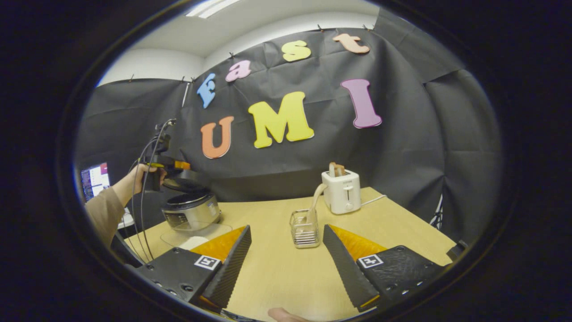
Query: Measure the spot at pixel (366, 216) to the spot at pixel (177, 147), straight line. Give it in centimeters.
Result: 145.8
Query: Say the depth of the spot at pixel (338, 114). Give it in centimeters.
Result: 64.6
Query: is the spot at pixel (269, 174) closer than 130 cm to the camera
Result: Yes
